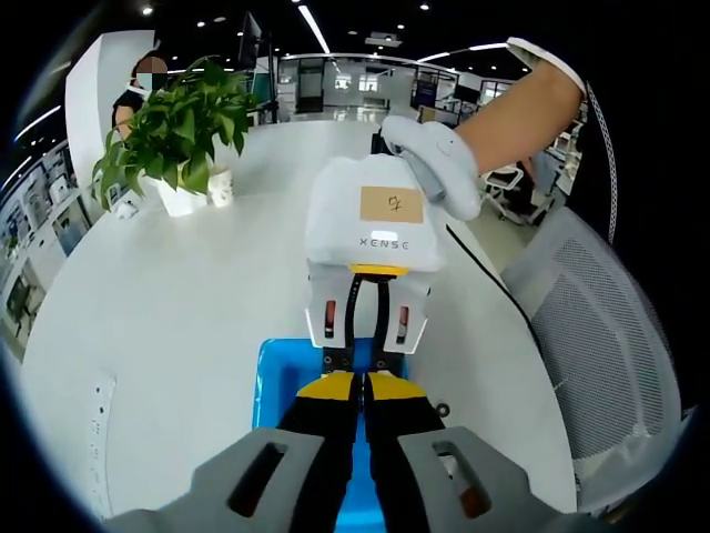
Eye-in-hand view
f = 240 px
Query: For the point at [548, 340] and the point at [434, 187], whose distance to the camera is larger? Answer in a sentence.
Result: Comparing the point at [548, 340] with the point at [434, 187], the object at greater depth is the point at [548, 340].
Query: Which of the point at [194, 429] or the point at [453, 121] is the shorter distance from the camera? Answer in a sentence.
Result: Of the point at [194, 429] and the point at [453, 121], the camera is closer to the point at [194, 429].
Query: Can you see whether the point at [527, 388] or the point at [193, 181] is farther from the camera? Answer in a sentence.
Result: Given the point at [527, 388] and the point at [193, 181], the farther one from the lens is the point at [193, 181].
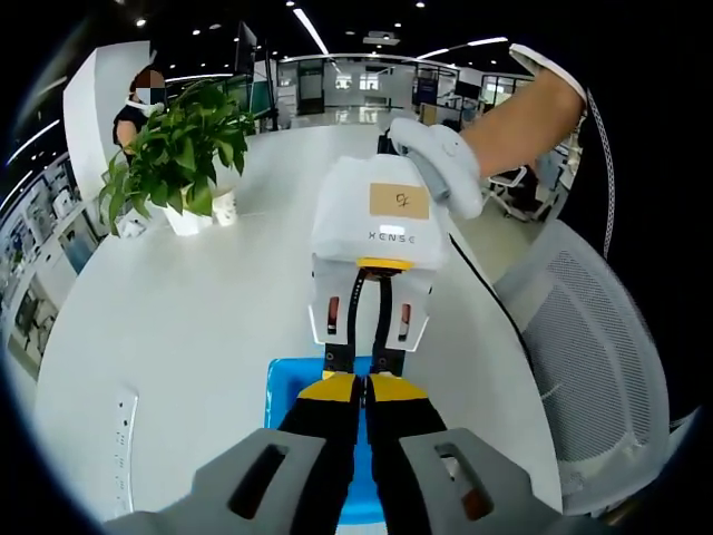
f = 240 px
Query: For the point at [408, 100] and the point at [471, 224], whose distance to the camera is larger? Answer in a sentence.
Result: Comparing the point at [408, 100] with the point at [471, 224], the object at greater depth is the point at [408, 100].
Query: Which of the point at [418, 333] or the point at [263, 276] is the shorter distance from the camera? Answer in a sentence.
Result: Of the point at [418, 333] and the point at [263, 276], the camera is closer to the point at [418, 333].
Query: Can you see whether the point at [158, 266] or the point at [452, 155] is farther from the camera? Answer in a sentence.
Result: Given the point at [158, 266] and the point at [452, 155], the farther one from the lens is the point at [158, 266].
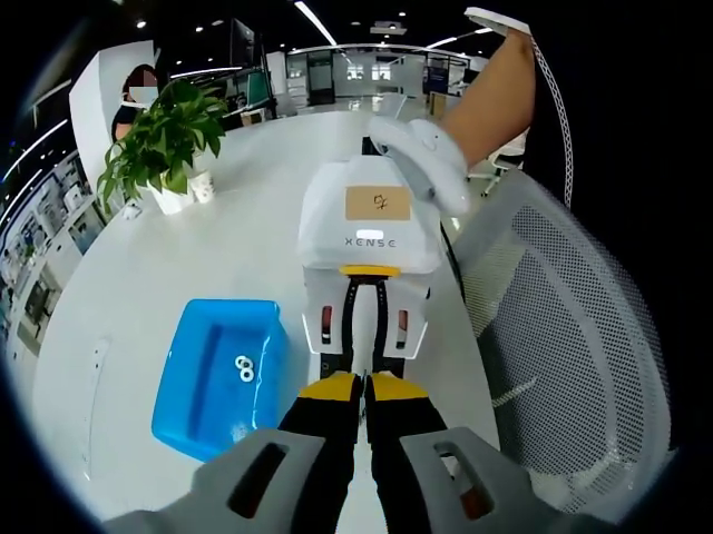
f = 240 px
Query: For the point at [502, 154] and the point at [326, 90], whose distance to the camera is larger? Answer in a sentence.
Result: Comparing the point at [502, 154] with the point at [326, 90], the object at greater depth is the point at [326, 90].
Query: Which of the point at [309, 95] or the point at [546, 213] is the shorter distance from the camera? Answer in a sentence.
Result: Of the point at [309, 95] and the point at [546, 213], the camera is closer to the point at [546, 213].
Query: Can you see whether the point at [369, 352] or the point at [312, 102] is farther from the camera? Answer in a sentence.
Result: Given the point at [369, 352] and the point at [312, 102], the farther one from the lens is the point at [312, 102].
